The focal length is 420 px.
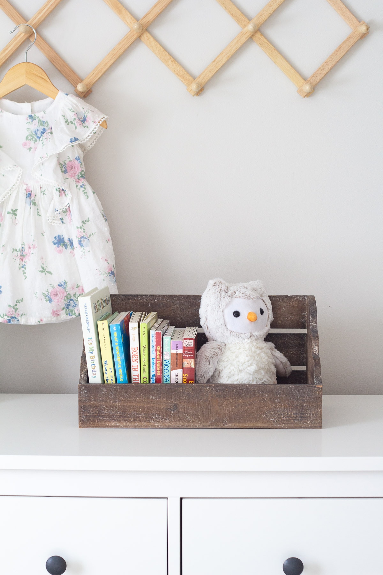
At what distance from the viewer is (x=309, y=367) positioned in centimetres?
96

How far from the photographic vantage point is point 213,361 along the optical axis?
0.95 m

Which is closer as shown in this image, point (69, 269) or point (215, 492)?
point (215, 492)

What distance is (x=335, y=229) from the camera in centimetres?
123

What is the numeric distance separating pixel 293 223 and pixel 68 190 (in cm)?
64

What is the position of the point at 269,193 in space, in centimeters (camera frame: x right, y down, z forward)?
(23, -27, 122)

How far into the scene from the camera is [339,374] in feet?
4.11

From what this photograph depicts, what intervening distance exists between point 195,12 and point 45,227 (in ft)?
2.39

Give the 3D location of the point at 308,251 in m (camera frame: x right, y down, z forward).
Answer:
(0.35, -0.11, 1.23)

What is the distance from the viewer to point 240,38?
3.75ft

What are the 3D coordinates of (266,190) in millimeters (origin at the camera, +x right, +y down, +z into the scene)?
(219, -282, 1220)

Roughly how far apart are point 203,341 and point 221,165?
1.68 ft

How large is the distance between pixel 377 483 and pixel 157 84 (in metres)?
1.11

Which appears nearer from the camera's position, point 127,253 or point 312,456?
point 312,456

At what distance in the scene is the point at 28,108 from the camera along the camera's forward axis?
1.12 meters

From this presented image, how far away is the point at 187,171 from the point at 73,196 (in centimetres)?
33

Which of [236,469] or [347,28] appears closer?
[236,469]

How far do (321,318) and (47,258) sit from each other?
0.81m

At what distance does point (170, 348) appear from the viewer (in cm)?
89

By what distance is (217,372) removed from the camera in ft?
3.16

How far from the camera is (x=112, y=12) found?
1.17 meters
